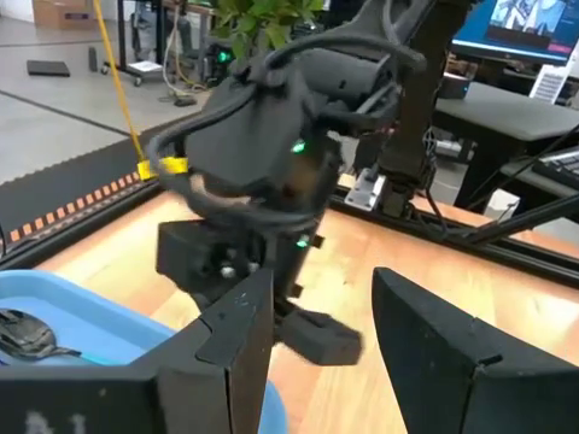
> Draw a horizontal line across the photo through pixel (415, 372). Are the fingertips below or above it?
above
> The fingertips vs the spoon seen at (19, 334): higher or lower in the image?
higher
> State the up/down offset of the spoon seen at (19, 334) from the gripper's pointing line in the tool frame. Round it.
down by 6 inches
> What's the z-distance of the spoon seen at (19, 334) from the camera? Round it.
around 14 inches
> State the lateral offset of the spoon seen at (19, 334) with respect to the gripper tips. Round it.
left by 10 inches
